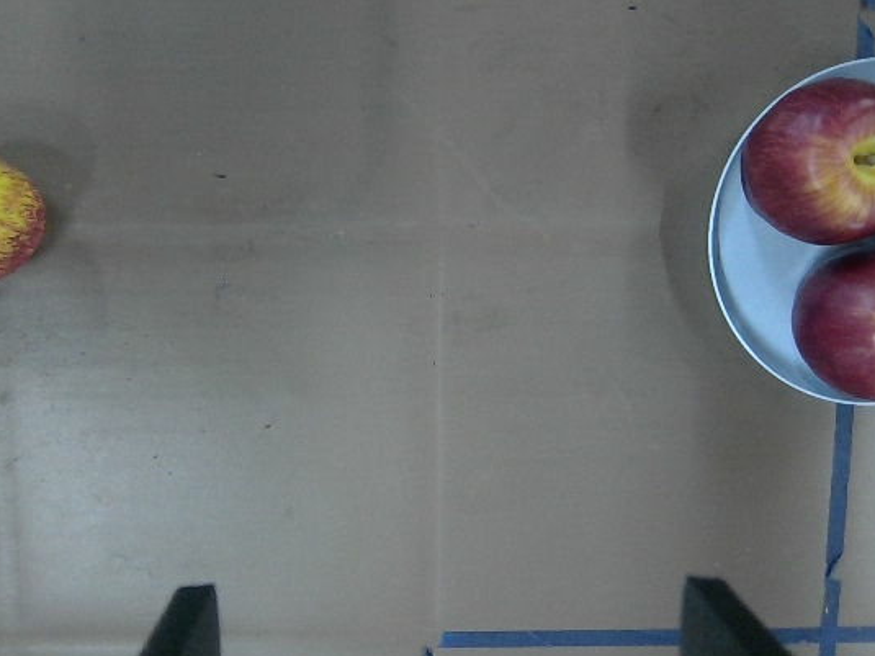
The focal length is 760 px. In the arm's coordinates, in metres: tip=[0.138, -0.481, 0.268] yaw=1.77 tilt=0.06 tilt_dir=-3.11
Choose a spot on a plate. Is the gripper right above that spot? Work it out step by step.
Plate: pixel (758, 267)
Going straight down, the gripper lands at: (410, 407)
Error right in the picture ~ 0.191 m
Error up in the picture ~ 0.075 m
Picture right, in the arm's axes = (cos(yaw), sin(yaw)) = (cos(1.77), sin(1.77)) = (-0.198, 0.980)
Picture up, in the arm's axes = (-sin(yaw), cos(yaw)) = (-0.980, -0.198)
Move = error right * picture right + error up * picture up = 0.191 * (-0.198, 0.980) + 0.075 * (-0.980, -0.198) = (-0.111, 0.172) m
Target = tip + move = (0.138, -0.481) + (-0.111, 0.172) = (0.027, -0.309) m
Distance to move = sqrt((-0.111)**2 + 0.172**2) = 0.205 m
Lined up (within 0.02 m)? 0.205 >= 0.02, so no
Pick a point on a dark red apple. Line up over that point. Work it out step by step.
Dark red apple: pixel (828, 154)
Going straight down, the gripper lands at: (410, 407)
Error right in the picture ~ 0.191 m
Error up in the picture ~ 0.124 m
Picture right, in the arm's axes = (cos(yaw), sin(yaw)) = (cos(1.77), sin(1.77)) = (-0.198, 0.980)
Picture up, in the arm's axes = (-sin(yaw), cos(yaw)) = (-0.980, -0.198)
Move = error right * picture right + error up * picture up = 0.191 * (-0.198, 0.980) + 0.124 * (-0.980, -0.198) = (-0.159, 0.163) m
Target = tip + move = (0.138, -0.481) + (-0.159, 0.163) = (-0.021, -0.318) m
Distance to move = sqrt((-0.159)**2 + 0.163**2) = 0.228 m
Lined up before the move (within 0.02 m)? 0.228 >= 0.02, so no
